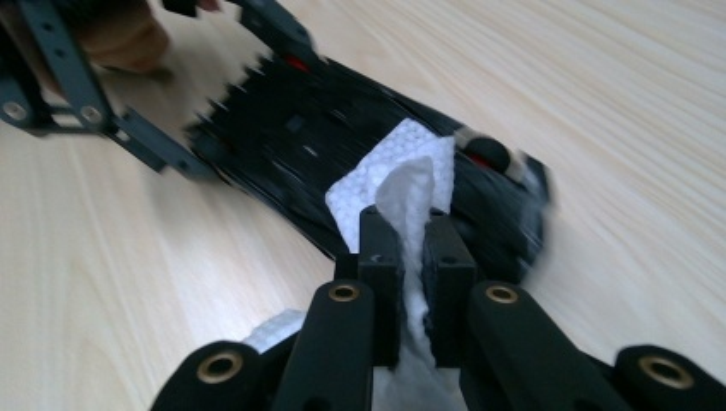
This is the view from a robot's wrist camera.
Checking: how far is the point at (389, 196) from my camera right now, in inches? approx. 3.5 in
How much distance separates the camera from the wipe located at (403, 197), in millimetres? approx. 89 mm
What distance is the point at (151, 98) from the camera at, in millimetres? approx. 224 mm
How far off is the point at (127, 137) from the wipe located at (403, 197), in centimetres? approx. 11.9 cm
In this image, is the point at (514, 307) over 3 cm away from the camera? yes
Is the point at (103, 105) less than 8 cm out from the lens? no
